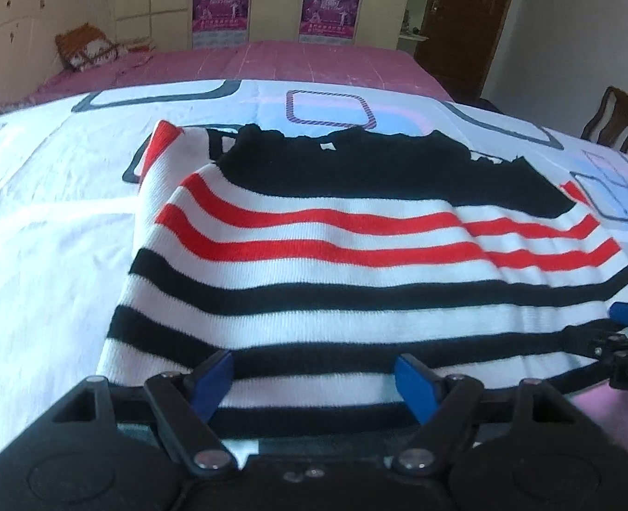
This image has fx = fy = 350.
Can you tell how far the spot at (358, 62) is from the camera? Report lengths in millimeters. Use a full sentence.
Looking through the camera, the spot at (358, 62) is about 1424 millimeters away.
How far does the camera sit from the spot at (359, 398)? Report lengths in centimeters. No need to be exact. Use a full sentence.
Looking through the camera, the spot at (359, 398) is about 15 centimeters away.
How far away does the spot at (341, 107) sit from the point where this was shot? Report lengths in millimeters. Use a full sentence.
Relative to the camera, the spot at (341, 107) sits at a depth of 412 millimeters.
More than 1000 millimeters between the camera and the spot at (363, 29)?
Yes.
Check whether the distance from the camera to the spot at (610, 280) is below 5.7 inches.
No.
